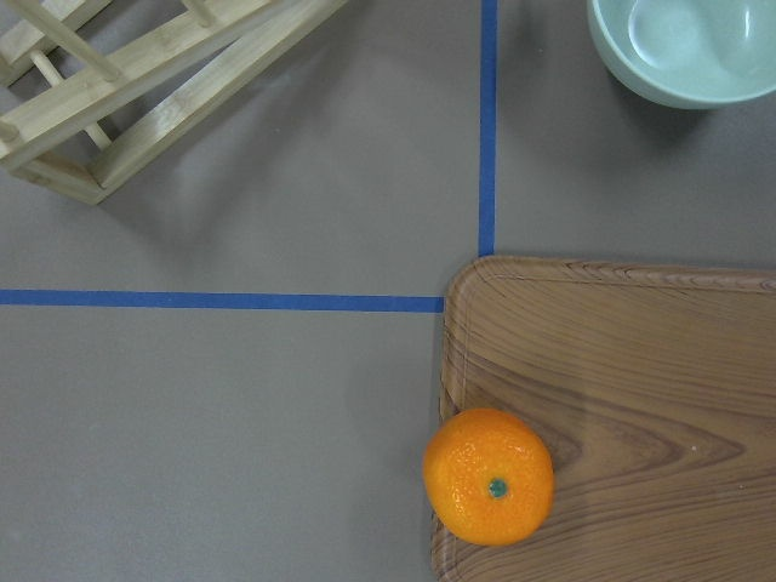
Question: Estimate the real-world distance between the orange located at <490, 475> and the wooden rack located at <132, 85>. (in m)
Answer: About 0.271 m, straight-line.

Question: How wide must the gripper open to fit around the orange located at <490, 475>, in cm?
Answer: I'd say 6.6 cm.

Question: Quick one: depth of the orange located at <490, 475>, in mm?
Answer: Around 288 mm.

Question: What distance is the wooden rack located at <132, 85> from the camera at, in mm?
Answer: 289 mm from the camera.

